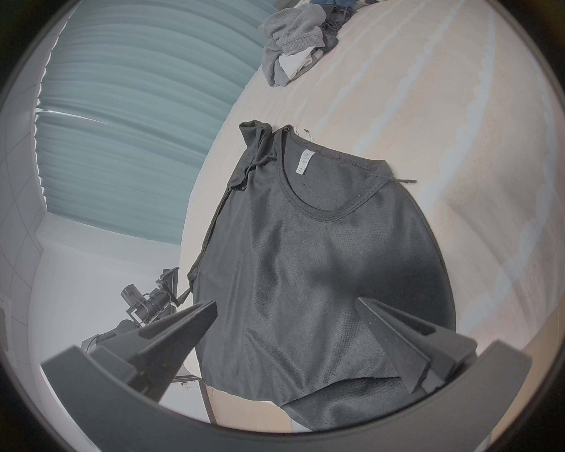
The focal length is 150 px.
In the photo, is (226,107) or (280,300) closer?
(280,300)

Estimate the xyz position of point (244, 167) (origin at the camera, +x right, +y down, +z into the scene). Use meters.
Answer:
(-0.080, -0.123, 0.306)

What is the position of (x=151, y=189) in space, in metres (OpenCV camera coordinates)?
(-1.564, -0.438, 1.452)

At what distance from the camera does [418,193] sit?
0.278 ft

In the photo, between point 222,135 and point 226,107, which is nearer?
point 222,135

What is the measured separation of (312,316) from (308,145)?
0.192m

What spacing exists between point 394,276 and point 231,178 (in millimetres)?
357

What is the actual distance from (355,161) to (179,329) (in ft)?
0.568

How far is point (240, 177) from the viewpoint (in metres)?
0.319

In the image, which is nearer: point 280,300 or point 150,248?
point 280,300

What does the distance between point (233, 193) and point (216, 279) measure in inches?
7.78

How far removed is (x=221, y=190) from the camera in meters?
0.437

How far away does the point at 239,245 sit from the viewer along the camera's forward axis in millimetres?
256

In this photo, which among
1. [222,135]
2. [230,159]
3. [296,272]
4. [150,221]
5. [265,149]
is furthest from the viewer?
[150,221]

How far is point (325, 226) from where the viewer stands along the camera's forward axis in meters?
0.138

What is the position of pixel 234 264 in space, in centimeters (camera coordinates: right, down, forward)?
(-8.2, 6.8, 25.5)

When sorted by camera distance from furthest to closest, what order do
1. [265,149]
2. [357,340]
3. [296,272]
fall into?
[265,149] → [296,272] → [357,340]

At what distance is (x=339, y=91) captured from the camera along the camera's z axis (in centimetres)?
15.7

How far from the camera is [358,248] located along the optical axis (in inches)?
4.34

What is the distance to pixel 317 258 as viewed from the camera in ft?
0.448

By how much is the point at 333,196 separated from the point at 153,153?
6.131ft

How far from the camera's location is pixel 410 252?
0.081 metres

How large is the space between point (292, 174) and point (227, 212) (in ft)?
0.684
